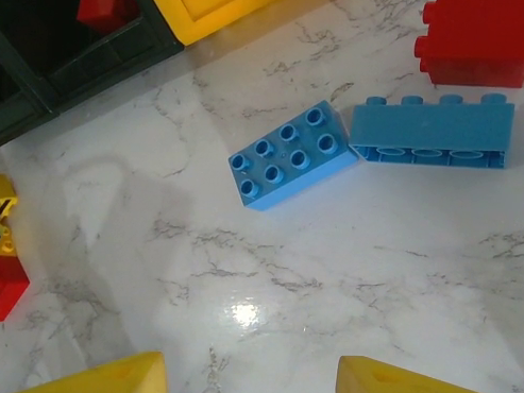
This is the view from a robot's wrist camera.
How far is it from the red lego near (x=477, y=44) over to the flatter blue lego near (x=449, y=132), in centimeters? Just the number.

3.8

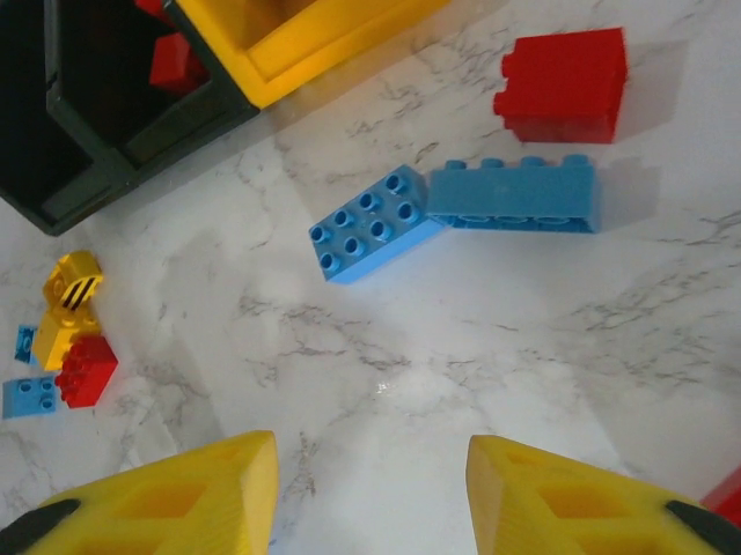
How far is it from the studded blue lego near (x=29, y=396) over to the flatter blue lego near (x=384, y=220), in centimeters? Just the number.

36.6

